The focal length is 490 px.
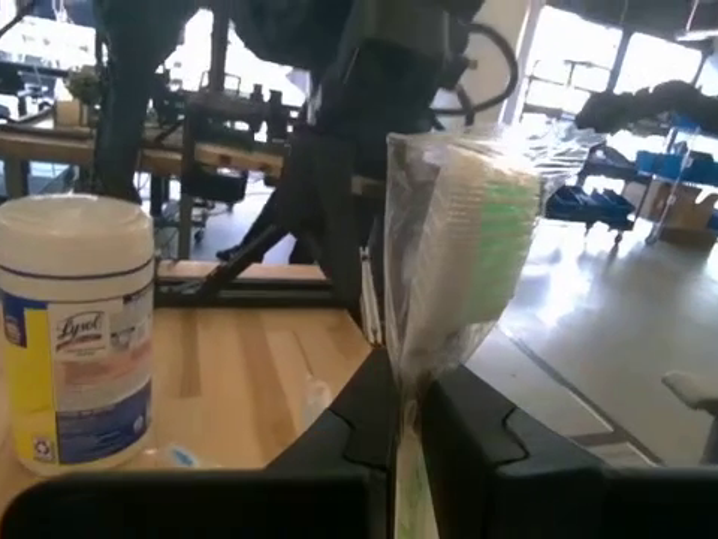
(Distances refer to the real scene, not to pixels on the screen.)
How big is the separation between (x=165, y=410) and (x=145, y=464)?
0.079 metres

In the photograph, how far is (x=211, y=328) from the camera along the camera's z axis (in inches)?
26.04

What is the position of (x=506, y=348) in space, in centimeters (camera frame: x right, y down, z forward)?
(81.6, 43.6, 266.8)

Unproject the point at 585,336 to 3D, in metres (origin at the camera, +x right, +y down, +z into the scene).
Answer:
(1.416, 0.417, 2.994)

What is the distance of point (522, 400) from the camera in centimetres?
219.0

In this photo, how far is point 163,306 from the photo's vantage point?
69.9 cm

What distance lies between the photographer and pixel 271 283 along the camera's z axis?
787 mm

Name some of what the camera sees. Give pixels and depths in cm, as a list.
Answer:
- green-bristled toothbrush [473,225]: 8.0 cm

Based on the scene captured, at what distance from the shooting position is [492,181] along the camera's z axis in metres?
0.079

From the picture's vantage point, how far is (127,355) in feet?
1.256

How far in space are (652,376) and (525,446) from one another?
3049mm

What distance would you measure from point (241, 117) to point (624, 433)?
231.6 centimetres

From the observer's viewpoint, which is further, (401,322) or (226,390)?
(226,390)

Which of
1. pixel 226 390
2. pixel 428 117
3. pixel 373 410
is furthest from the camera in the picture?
pixel 226 390

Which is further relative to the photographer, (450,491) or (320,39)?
(320,39)

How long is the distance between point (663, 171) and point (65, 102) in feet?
17.663

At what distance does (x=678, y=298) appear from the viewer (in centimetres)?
395.6

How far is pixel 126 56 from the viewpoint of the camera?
50.0 cm
